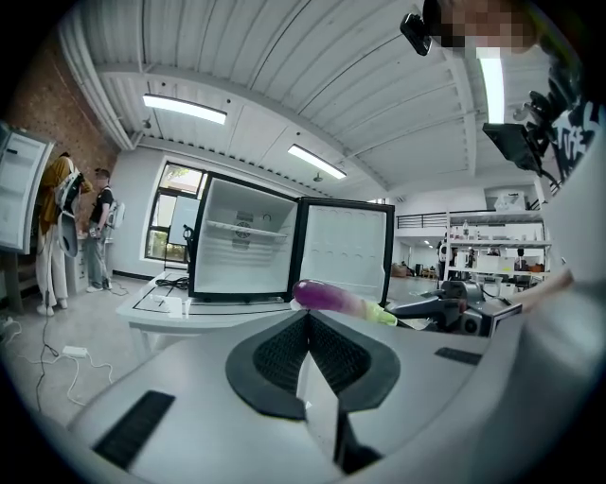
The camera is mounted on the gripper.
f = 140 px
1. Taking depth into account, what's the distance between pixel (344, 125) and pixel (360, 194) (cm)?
Approximately 221cm
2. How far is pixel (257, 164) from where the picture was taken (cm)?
Approximately 312cm
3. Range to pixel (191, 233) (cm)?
Approximately 175cm
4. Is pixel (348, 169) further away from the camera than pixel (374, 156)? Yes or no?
Yes
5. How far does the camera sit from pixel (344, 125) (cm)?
Approximately 177cm
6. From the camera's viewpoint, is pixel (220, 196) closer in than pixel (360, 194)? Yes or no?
Yes
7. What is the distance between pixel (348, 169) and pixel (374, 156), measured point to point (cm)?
Approximately 66cm
